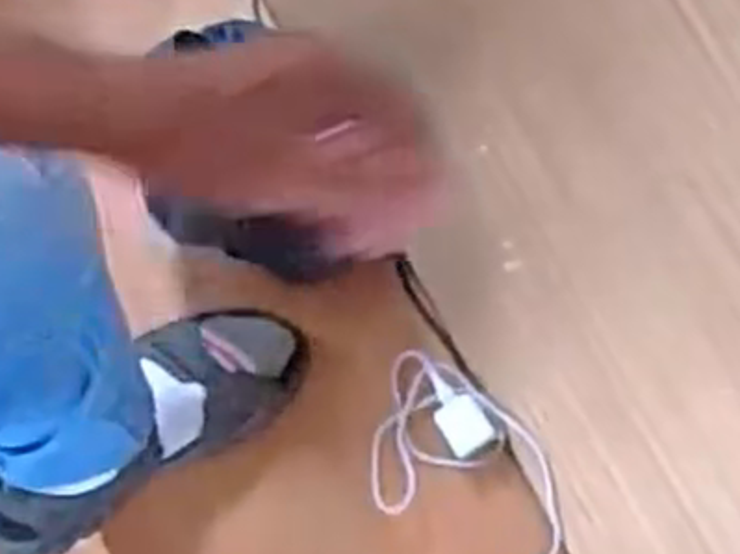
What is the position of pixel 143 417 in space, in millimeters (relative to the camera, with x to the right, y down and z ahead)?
(-162, 101, 932)

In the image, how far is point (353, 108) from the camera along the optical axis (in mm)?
480

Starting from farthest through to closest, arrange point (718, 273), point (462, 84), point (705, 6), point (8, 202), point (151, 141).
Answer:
point (462, 84) > point (718, 273) > point (705, 6) > point (8, 202) > point (151, 141)

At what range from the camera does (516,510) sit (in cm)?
103.8

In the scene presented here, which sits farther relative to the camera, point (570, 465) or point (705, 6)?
point (570, 465)

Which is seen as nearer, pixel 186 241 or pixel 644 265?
pixel 644 265

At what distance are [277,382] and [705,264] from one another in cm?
39.7

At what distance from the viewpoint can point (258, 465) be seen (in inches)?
43.45

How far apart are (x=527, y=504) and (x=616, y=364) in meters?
0.175

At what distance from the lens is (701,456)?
857 millimetres

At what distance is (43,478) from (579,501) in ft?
1.317

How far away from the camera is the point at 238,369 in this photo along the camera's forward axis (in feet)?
3.454

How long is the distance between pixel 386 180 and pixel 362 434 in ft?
2.019

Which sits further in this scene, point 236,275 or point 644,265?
point 236,275

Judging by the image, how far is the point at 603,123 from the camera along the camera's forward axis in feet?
2.793

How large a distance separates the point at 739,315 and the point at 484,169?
266 mm

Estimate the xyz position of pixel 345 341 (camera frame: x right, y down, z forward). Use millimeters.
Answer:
(-20, 55, 1096)

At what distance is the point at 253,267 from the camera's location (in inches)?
43.05

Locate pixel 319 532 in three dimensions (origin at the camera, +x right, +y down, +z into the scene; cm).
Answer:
(-4.1, 21.4, 107.9)

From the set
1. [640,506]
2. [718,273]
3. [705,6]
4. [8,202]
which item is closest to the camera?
[8,202]

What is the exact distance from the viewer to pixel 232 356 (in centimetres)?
105.8

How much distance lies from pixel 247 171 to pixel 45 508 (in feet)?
1.928

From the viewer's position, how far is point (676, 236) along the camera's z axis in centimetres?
81.1
